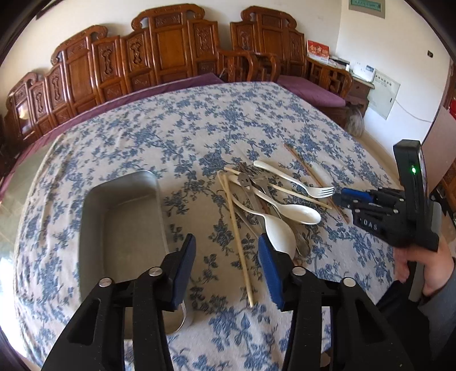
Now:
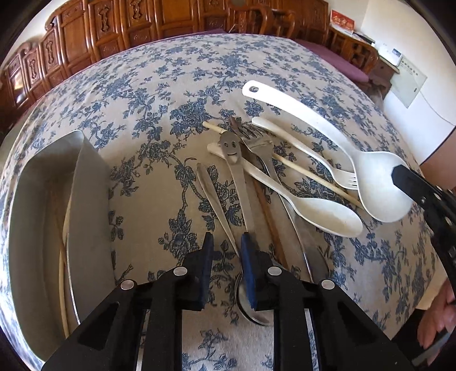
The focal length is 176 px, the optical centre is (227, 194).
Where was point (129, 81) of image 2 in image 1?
[155, 132]
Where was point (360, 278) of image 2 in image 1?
[336, 250]
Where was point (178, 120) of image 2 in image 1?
[206, 166]
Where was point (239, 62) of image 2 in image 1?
[237, 115]
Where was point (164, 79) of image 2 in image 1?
[185, 133]
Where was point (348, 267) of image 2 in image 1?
[325, 243]
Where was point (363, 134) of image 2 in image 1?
[331, 159]
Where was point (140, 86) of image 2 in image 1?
[167, 137]
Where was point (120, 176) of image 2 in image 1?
[174, 203]
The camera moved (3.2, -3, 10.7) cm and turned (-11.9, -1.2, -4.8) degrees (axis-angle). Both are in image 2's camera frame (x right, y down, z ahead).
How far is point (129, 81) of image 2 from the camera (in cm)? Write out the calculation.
In image 1: (155, 132)
Lens distortion: too large to triangulate
Depth by eye ≈ 24.1 cm
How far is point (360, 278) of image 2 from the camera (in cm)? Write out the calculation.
In image 1: (336, 250)
Lens distortion: too large to triangulate
Depth by eye ≈ 11.7 cm
